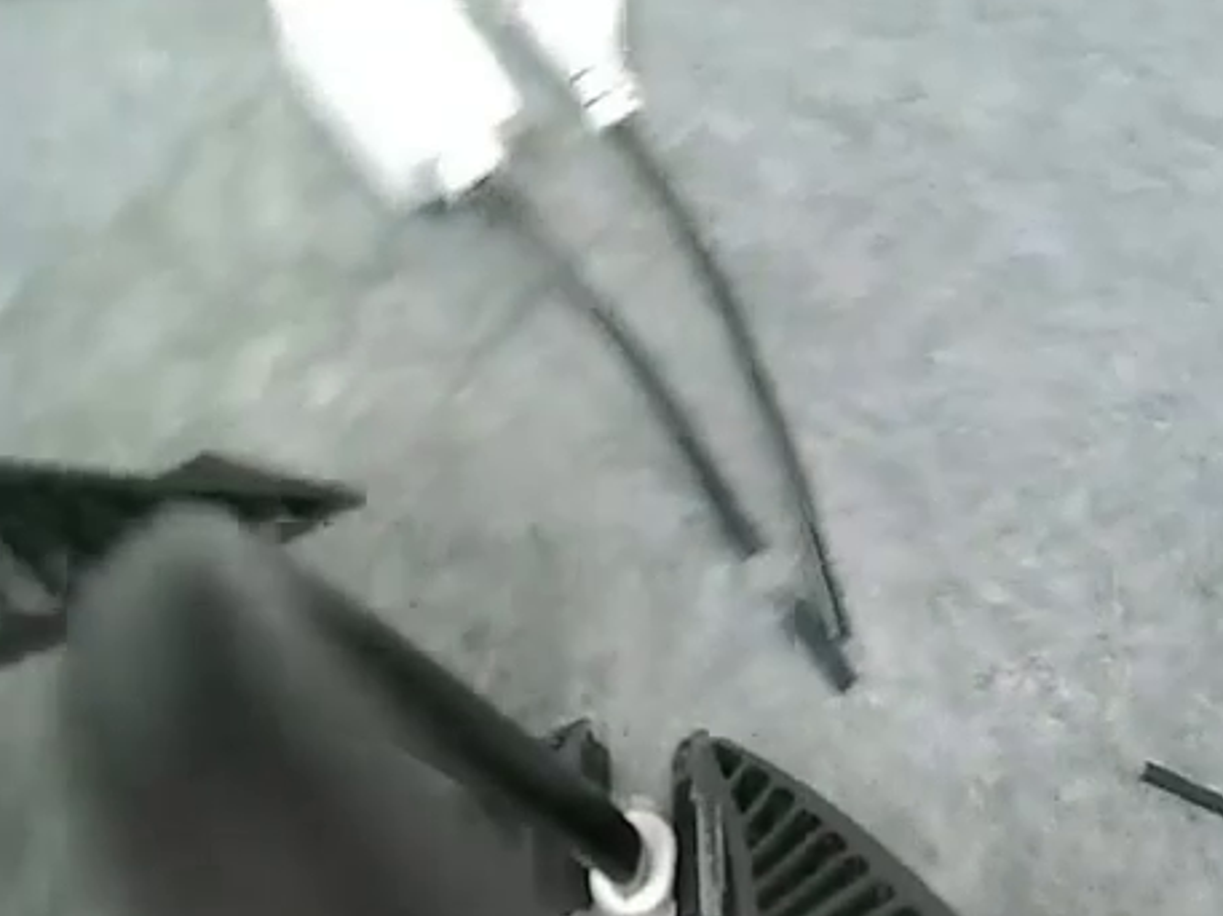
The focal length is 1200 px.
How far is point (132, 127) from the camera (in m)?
0.249
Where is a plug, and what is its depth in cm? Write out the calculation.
Position in the image: (384, 54)
Endpoints: (321, 121), (471, 21)
Size in pixels = √((471 - 321)² + (121 - 21)²) = 180 px
Actual size ≈ 3.9 cm
Distance from the camera = focal length × actual size / size in pixels = 1200 × 3.9 / 180 = 26.0 cm
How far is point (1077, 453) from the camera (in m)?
0.285
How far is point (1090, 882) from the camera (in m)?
0.247
